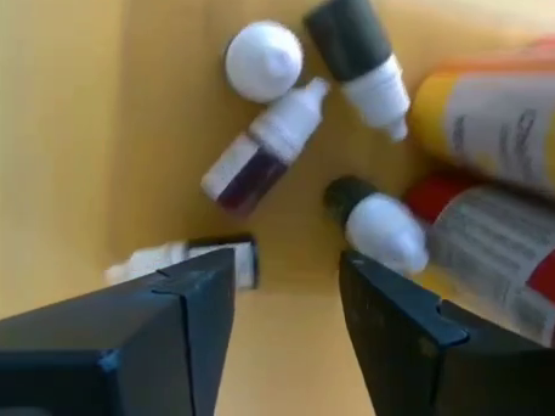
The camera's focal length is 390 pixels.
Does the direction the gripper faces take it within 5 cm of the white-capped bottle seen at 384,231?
Yes.

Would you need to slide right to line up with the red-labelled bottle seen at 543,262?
Yes.

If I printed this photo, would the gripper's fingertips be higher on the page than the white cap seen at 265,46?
No.

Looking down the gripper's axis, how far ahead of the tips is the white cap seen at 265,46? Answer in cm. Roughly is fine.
2

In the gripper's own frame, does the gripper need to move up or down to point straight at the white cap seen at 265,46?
up

